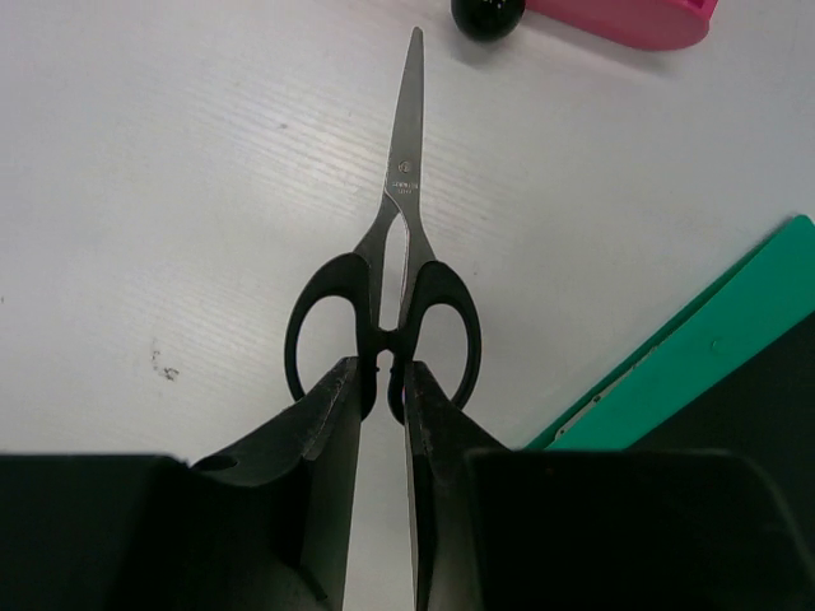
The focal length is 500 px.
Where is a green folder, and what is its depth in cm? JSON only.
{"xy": [762, 298], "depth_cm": 24.2}
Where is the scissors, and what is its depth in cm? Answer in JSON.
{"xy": [349, 276], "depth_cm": 13.7}
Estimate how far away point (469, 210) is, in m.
0.24
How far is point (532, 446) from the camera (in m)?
0.25
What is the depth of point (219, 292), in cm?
23.7
